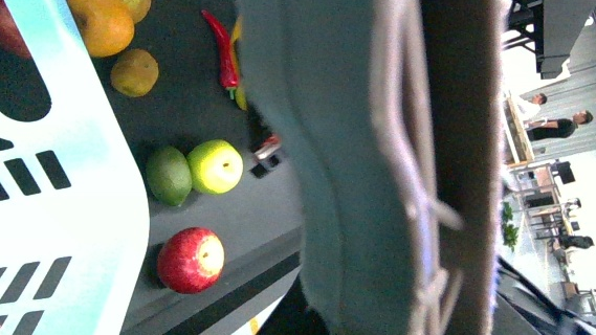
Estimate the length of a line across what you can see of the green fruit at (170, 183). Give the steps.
Physical size ≈ 7.7 cm
Edges: (159, 148), (178, 205)
Size in the image = √((178 − 159)² + (205 − 148)²) = 60 px
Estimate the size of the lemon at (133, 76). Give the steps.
Physical size ≈ 6.1 cm
Edges: (125, 93), (146, 51)
Size in the image = √((146 − 125)² + (93 − 51)²) = 47 px
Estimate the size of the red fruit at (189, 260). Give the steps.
Physical size ≈ 7.8 cm
Edges: (157, 260), (223, 260)
Size in the image = 223 − 157 = 66 px
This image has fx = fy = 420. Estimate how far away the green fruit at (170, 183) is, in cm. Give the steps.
Distance from the camera = focal length × physical size ÷ size in the image = 420 × 7.7 ÷ 60 = 53.9 cm
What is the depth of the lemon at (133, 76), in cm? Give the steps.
Distance from the camera = focal length × physical size ÷ size in the image = 420 × 6.1 ÷ 47 = 54.5 cm
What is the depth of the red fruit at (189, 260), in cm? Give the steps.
Distance from the camera = focal length × physical size ÷ size in the image = 420 × 7.8 ÷ 66 = 49.6 cm
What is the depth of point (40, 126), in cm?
21.0
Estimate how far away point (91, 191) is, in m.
0.212
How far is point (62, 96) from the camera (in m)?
0.200
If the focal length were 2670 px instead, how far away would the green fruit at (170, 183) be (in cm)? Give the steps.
Distance from the camera = focal length × physical size ÷ size in the image = 2670 × 7.7 ÷ 60 = 342.6 cm
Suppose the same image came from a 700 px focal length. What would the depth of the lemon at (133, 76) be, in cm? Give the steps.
Distance from the camera = focal length × physical size ÷ size in the image = 700 × 6.1 ÷ 47 = 90.9 cm
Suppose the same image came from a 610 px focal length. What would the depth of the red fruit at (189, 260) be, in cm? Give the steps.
Distance from the camera = focal length × physical size ÷ size in the image = 610 × 7.8 ÷ 66 = 72.1 cm
